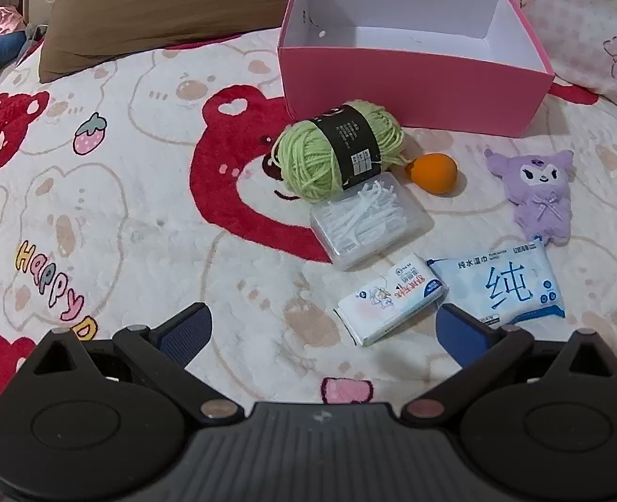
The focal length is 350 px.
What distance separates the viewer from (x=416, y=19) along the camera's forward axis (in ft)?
1.354

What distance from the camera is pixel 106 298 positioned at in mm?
305

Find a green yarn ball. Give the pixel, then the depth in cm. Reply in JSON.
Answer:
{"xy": [335, 151], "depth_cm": 29.0}

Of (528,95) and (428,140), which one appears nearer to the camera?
(528,95)

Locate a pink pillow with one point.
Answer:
[599,4]

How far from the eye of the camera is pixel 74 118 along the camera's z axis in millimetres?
432

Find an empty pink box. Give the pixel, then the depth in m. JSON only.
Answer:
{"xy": [411, 89], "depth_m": 0.315}

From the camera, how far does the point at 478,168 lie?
34.7cm

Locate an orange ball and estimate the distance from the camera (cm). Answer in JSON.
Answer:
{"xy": [434, 174], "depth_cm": 31.8}

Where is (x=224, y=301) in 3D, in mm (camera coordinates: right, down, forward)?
(-74, 45, 302)

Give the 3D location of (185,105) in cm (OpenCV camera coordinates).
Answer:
(-16.5, -18.9, 41.5)

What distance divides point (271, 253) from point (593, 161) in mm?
418

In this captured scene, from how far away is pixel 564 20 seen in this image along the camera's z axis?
0.325m

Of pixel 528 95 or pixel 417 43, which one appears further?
pixel 417 43

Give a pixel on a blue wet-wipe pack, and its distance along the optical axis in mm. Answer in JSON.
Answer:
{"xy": [502, 287], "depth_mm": 271}

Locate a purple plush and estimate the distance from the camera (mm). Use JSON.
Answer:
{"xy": [535, 195], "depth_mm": 295}

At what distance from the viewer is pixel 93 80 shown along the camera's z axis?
0.465 metres

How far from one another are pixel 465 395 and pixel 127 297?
0.319 metres

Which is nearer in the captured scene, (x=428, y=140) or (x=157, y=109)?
(x=428, y=140)

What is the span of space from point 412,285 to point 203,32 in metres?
0.472

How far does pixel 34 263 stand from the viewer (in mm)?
325

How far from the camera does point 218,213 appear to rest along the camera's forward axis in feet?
1.125

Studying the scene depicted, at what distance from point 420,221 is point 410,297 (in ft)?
0.274
